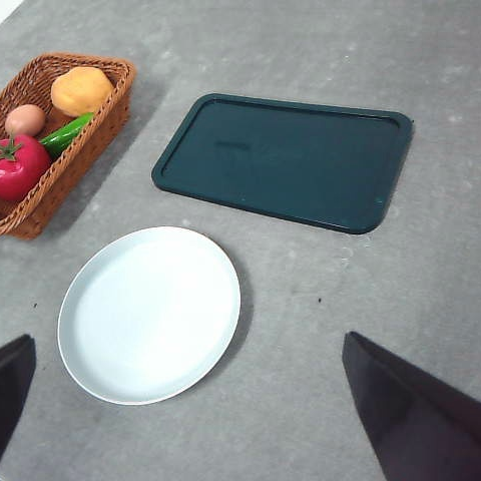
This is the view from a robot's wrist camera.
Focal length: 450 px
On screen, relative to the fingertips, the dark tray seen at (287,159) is higher.
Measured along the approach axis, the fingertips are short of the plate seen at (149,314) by 29 cm.
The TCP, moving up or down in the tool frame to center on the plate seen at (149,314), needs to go 16 cm down.
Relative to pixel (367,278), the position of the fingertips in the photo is lower.
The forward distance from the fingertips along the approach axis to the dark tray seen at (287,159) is 40 cm.
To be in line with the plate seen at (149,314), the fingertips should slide 4 cm left.
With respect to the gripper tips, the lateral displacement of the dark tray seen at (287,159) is 11 cm right.
